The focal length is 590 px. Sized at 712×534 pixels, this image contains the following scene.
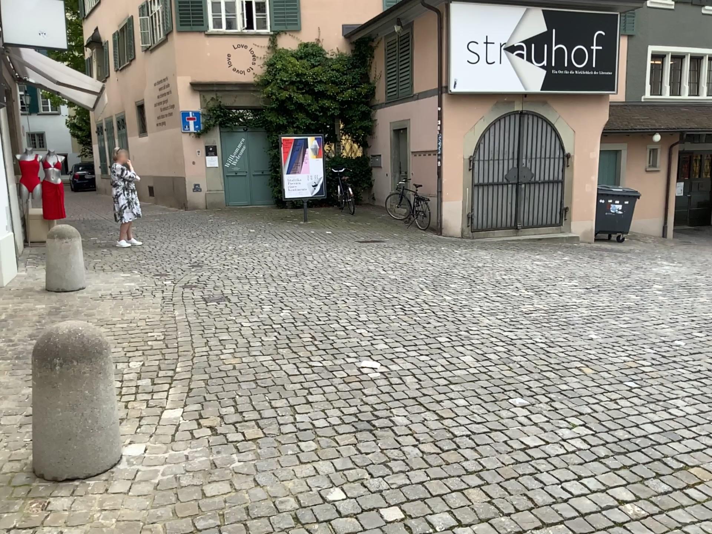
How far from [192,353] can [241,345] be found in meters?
0.41

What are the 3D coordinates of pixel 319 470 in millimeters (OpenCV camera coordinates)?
(-144, 966, 2816)

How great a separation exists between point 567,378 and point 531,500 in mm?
1707

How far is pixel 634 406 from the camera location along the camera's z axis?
3.69 meters

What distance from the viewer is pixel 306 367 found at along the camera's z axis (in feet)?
13.8

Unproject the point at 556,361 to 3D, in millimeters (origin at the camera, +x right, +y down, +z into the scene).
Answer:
(1574, 720, 4512)

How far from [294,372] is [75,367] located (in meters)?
1.70

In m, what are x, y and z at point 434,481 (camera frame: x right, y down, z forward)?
(0.39, 1.00, 2.76)

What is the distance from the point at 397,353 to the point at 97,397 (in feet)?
7.95

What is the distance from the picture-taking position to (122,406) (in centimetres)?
346

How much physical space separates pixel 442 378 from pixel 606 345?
1.75 m

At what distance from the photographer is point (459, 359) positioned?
4.52 meters

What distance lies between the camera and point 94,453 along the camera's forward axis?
107 inches

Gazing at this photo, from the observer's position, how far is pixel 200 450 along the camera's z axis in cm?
298

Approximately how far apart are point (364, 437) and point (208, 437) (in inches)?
32.6

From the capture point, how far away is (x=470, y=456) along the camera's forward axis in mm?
3002

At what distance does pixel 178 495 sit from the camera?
2582 mm

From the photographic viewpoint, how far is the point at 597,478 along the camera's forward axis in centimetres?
282
